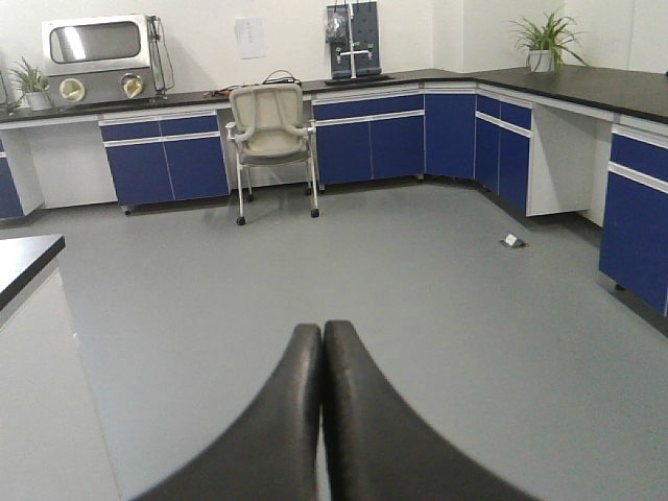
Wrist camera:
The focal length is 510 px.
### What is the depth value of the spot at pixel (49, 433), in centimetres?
95.0 cm

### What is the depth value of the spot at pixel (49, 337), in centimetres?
98.6 cm

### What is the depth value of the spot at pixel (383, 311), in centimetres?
199.0 cm

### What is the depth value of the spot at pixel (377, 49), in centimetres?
407.8 cm

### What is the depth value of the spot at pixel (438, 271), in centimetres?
229.4 cm

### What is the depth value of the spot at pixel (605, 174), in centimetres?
266.0 cm

